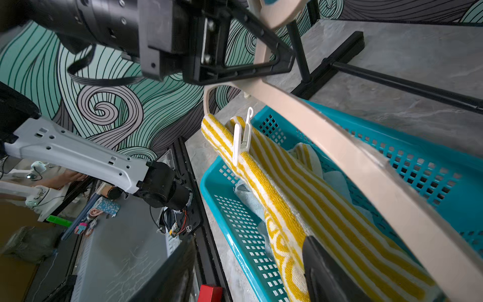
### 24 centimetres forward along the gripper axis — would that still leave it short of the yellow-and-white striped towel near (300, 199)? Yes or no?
no

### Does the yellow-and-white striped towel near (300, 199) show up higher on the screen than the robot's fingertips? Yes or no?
yes

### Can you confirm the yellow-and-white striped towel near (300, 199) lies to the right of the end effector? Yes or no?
yes

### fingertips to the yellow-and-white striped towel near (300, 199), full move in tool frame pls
6.9 centimetres right; 6.2 centimetres down; 10.6 centimetres forward

